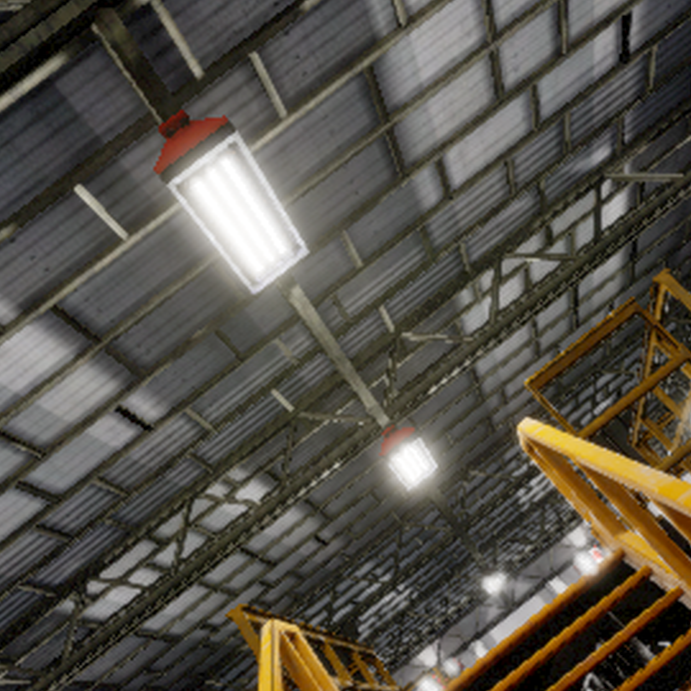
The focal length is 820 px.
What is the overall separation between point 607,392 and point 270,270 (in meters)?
16.1

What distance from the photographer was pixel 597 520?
499 centimetres

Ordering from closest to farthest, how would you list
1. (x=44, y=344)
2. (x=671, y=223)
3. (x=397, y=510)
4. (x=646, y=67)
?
1. (x=44, y=344)
2. (x=646, y=67)
3. (x=671, y=223)
4. (x=397, y=510)

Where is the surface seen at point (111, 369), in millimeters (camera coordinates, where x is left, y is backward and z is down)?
(2539, -9015, 292)

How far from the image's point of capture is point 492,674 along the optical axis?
5.07 metres

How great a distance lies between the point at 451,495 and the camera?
19.4 meters

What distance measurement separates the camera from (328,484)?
14.8 m

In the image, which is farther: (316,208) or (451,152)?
(451,152)

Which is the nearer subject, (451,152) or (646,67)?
(451,152)

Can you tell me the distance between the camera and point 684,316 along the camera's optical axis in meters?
19.7

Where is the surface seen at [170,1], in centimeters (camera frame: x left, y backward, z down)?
(131, -640, -258)

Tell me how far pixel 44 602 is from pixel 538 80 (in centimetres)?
964

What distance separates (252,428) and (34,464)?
3264mm

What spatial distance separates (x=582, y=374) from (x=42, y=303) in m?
13.9

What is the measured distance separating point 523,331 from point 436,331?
2.82 m

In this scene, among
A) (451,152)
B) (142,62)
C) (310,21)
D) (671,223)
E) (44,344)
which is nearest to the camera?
(142,62)

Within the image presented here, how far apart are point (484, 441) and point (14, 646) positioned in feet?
34.0

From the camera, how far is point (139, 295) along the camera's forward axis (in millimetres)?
8456

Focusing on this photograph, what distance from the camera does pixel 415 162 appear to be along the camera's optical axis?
9554mm

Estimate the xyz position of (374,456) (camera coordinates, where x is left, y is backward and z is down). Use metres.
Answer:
(-0.57, -15.11, 2.11)

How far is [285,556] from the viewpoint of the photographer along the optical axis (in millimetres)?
15947

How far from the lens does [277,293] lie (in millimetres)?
9790

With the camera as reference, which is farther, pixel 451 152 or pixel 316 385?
pixel 316 385
